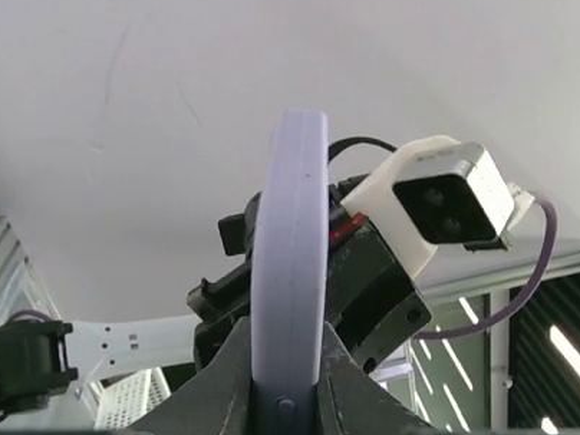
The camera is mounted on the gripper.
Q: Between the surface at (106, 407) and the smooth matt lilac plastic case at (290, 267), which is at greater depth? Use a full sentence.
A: Between the smooth matt lilac plastic case at (290, 267) and the surface at (106, 407), the one that lies farther from the camera is the surface at (106, 407).
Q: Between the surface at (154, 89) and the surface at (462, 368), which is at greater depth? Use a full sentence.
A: Between the surface at (462, 368) and the surface at (154, 89), the one that lies farther from the camera is the surface at (462, 368).
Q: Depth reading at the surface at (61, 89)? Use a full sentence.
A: From where the picture was taken, the surface at (61, 89) is about 750 millimetres away.
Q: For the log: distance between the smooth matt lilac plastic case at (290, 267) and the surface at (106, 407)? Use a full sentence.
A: The smooth matt lilac plastic case at (290, 267) and the surface at (106, 407) are 819 millimetres apart.
